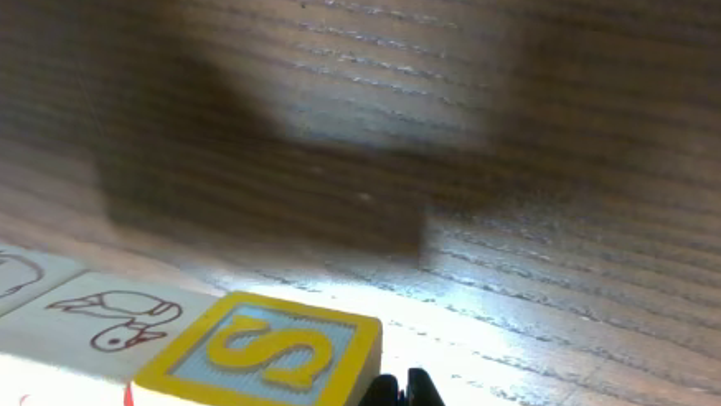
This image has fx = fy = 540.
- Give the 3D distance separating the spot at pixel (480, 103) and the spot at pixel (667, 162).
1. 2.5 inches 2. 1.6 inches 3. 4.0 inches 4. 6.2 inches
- 2.
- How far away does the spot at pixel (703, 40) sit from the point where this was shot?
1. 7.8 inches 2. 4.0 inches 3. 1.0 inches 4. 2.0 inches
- 2.
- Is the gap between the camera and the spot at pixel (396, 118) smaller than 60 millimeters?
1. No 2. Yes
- 1.
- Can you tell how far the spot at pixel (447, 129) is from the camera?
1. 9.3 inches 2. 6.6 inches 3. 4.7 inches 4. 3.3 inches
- 3.
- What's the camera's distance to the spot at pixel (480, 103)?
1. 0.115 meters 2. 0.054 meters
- 1.
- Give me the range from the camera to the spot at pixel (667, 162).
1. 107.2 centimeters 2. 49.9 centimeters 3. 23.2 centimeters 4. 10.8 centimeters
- 4.
